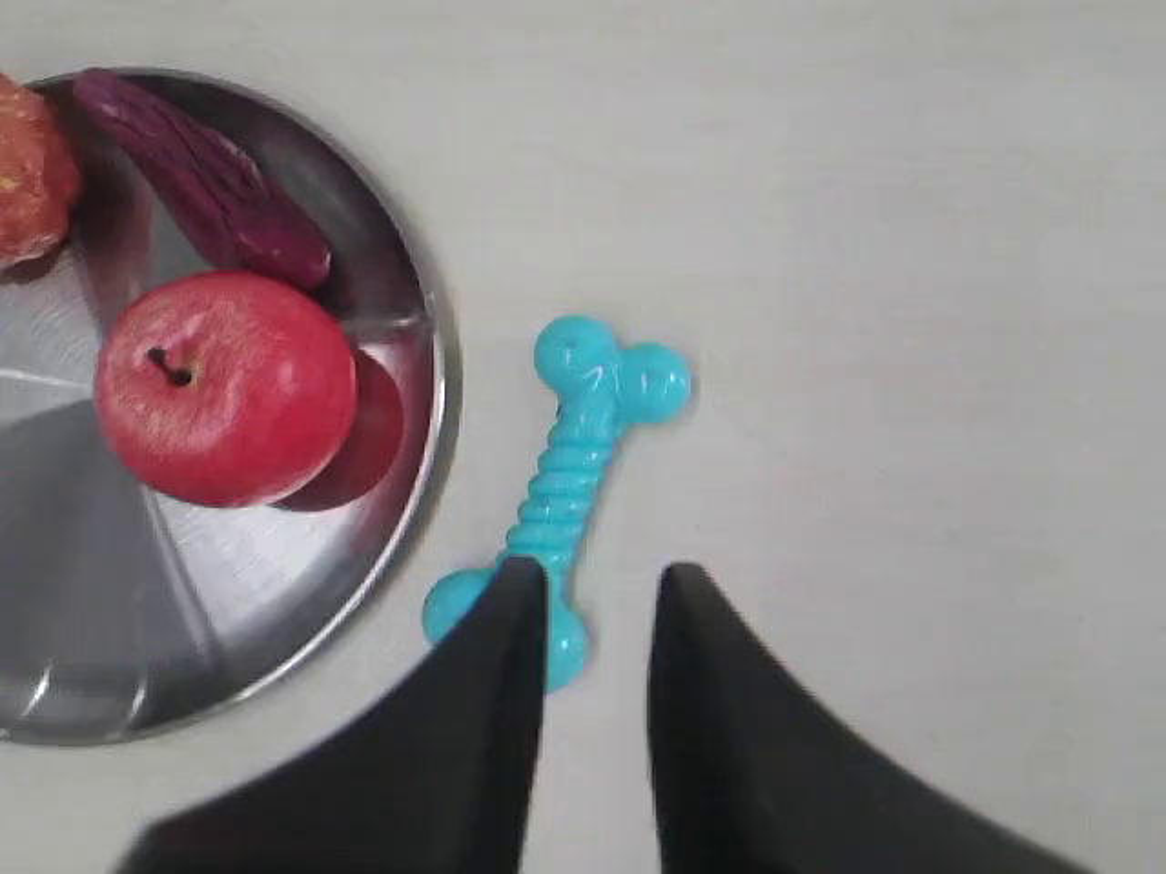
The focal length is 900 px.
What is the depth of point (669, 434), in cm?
34.7
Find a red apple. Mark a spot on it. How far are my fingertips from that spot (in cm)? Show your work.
Where the fingertips would meet: pixel (593, 652), depth: about 12.0 cm
Red apple: pixel (228, 386), depth: about 28.6 cm
Forward = object depth - fingertip depth = 28.6 - 12.0 = 16.6 cm
Right of the fingertips: about -11.3 cm
Down from the fingertips: about -3.8 cm
Straight-line distance = sqrt(forward^2 + right^2 + down^2) = sqrt(16.6^2 + (-11.3)^2 + (-3.8)^2) = 20.4 cm
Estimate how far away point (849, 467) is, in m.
0.341
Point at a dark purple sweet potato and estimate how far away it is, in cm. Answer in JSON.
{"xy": [206, 173], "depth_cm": 34.2}
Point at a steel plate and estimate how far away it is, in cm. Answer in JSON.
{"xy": [348, 567], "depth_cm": 33.8}
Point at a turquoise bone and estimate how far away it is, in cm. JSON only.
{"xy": [562, 474], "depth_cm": 33.1}
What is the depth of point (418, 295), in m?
0.347
